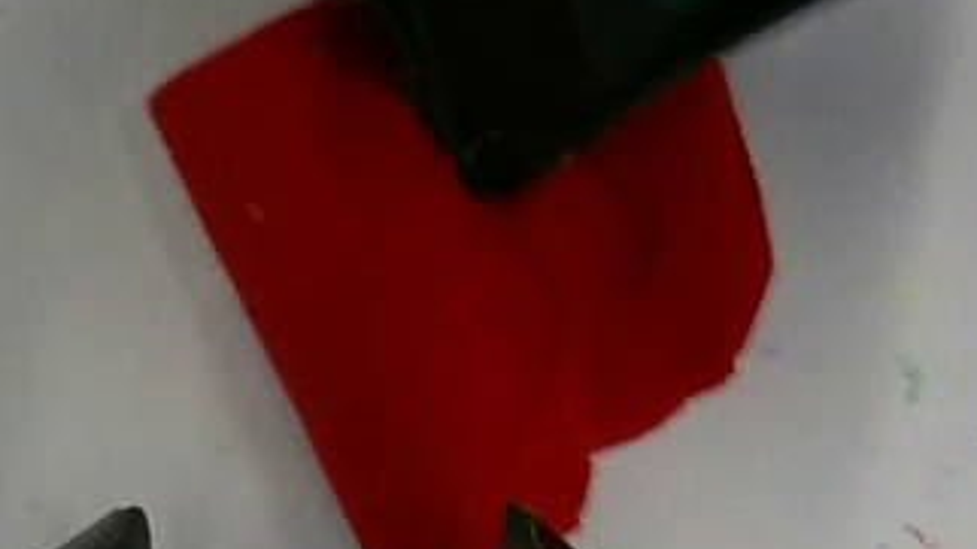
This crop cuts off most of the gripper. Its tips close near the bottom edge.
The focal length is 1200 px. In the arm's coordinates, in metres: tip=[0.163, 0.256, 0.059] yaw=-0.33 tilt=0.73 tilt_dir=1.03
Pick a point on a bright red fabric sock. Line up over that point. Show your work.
Bright red fabric sock: pixel (462, 344)
Spot straight below the gripper: (279, 453)
Gap right in the image: about 0.024 m
Gap up in the image: about 0.021 m
Image right, in the arm's axes = (cos(yaw), sin(yaw)) = (cos(-0.33), sin(-0.33)) = (0.946, -0.324)
Image up, in the arm's axes = (-sin(yaw), cos(yaw)) = (0.324, 0.946)
Move = gap right * image right + gap up * image up = 0.024 * (0.946, -0.324) + 0.021 * (0.324, 0.946) = (0.030, 0.012) m
Target = tip + move = (0.163, 0.256) + (0.030, 0.012) = (0.193, 0.268) m
Length of the move = sqrt(0.030^2 + 0.012^2) = 0.032 m
Lined up before moving (within 0.02 m)? 0.032 >= 0.02, so no
